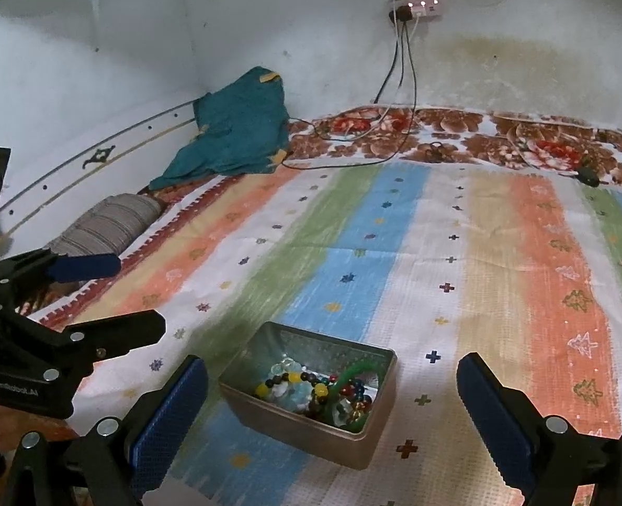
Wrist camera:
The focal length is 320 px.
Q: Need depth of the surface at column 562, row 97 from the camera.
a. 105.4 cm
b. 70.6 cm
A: b
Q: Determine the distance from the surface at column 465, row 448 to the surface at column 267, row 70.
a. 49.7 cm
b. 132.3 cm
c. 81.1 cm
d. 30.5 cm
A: b
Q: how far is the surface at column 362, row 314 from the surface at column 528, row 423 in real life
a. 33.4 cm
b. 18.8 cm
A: a
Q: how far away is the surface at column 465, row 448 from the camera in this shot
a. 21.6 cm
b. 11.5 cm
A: a
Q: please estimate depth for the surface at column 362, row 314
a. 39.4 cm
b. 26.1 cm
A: a
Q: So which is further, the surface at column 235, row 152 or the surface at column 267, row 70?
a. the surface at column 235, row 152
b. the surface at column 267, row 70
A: b
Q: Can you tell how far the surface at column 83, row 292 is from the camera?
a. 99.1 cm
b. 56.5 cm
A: b
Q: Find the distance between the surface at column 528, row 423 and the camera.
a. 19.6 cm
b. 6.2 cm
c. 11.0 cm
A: b
